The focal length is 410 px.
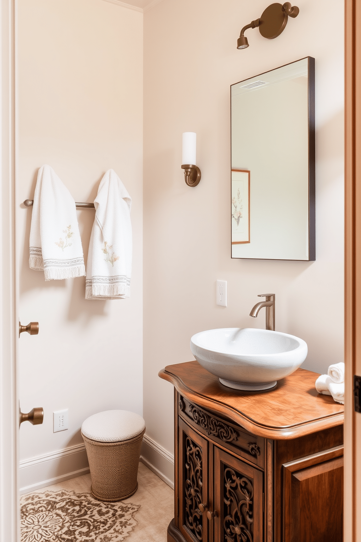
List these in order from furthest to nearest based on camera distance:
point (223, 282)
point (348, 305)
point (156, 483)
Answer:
point (156, 483) > point (223, 282) > point (348, 305)

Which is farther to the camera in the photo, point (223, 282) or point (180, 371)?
point (223, 282)

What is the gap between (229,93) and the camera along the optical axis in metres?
1.84

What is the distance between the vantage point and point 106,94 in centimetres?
237

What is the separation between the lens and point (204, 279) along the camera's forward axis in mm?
2037

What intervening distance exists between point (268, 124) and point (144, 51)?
127cm

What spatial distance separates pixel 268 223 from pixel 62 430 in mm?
1598

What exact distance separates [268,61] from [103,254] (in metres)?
1.20

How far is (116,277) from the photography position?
2.21 meters

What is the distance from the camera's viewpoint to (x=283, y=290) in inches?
63.2

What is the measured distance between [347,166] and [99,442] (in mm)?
1776

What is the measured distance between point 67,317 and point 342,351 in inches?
58.2

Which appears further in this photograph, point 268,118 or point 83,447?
point 83,447

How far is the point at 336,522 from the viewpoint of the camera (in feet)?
3.96

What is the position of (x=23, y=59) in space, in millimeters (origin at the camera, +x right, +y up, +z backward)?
(-797, 1071, -2100)

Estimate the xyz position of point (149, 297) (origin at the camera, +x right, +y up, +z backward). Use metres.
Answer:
(-0.18, -0.16, -2.48)

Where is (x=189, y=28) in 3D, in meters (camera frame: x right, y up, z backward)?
(0.04, 1.22, -2.09)

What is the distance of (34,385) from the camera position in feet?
7.19

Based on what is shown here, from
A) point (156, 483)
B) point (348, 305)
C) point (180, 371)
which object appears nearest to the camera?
point (348, 305)

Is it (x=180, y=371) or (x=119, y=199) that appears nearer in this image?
(x=180, y=371)

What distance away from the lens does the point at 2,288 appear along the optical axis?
67 cm

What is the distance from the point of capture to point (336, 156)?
1396 mm

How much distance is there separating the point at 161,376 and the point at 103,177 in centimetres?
121
